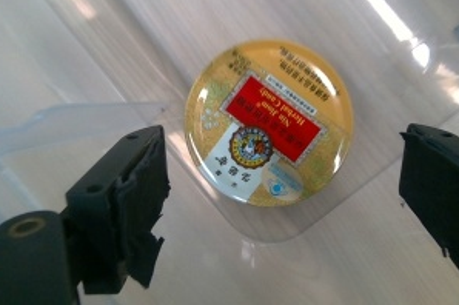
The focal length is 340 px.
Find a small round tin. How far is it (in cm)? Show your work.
Pixel: (270, 113)
Opposite edges: (185, 123), (351, 123)
Size in pixels = 351 - 185 = 166 px
Physical size ≈ 6.8 cm
Distance = focal length · physical size / size in pixels = 340 · 6.8 / 166 = 13.9 cm
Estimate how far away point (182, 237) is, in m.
0.170
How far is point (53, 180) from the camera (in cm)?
17.1
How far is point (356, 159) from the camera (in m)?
0.163
